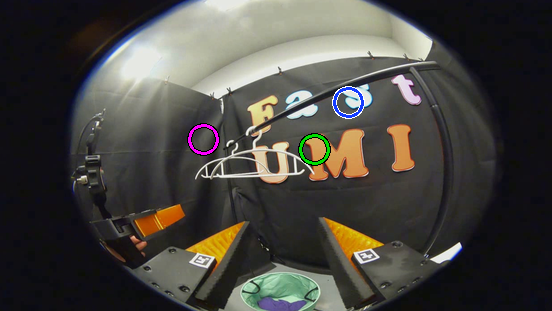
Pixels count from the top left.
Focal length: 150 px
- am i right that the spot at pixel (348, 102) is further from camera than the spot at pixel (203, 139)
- No
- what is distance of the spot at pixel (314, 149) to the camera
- Around 89.7 cm
